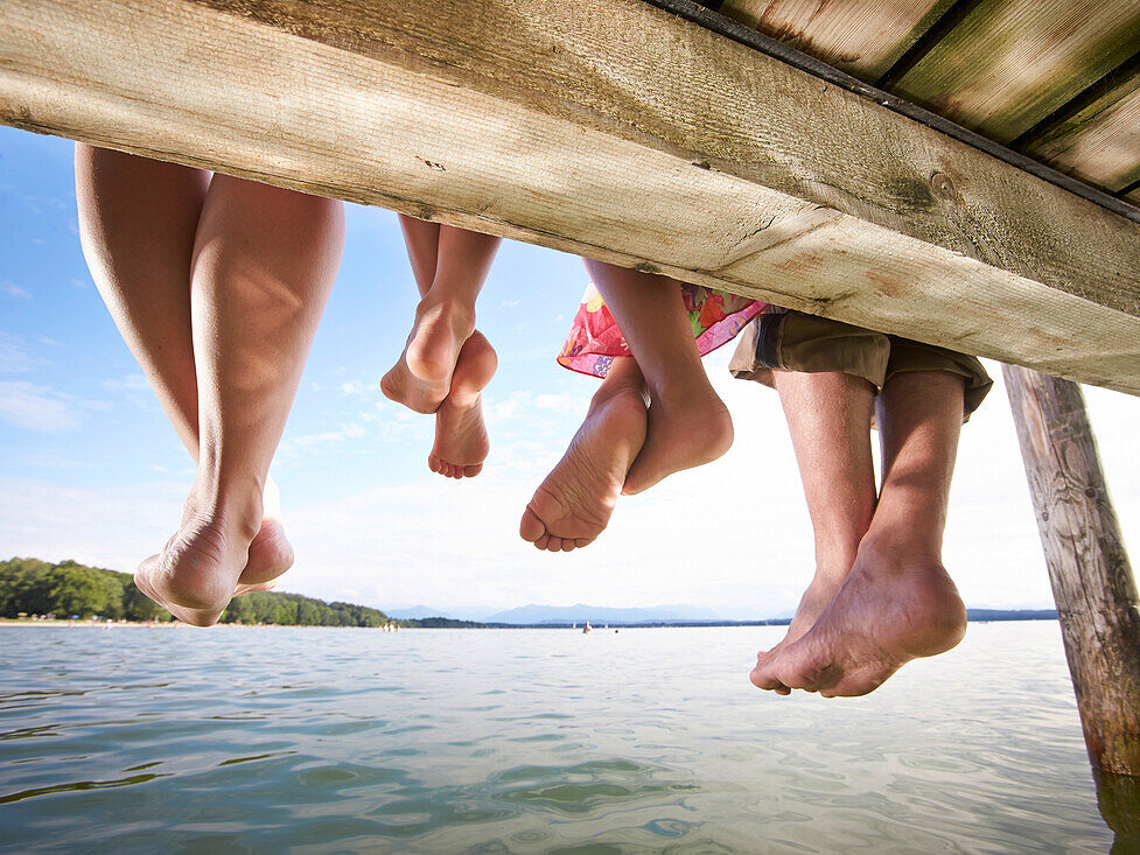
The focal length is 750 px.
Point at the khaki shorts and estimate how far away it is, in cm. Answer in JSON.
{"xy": [844, 354], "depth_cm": 86.0}
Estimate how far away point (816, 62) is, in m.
0.57
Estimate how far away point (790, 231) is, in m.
0.54
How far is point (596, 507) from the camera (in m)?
1.08
